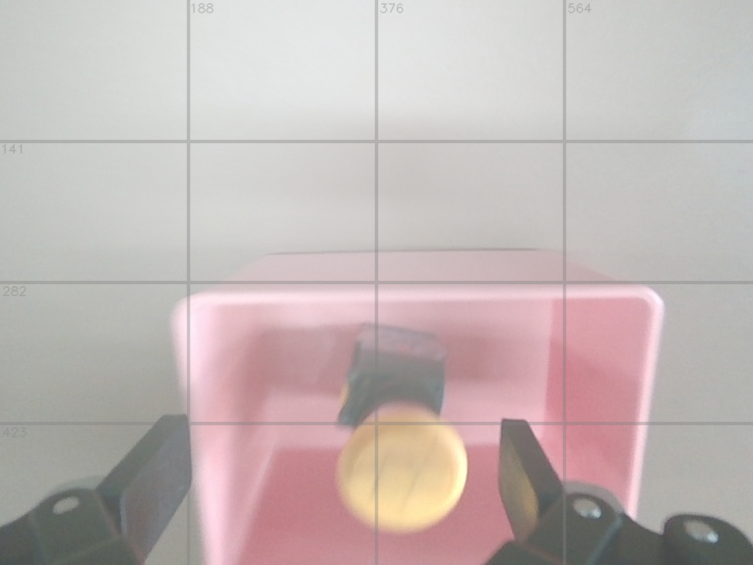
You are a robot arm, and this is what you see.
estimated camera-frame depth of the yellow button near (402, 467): 6 inches
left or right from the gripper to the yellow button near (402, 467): right
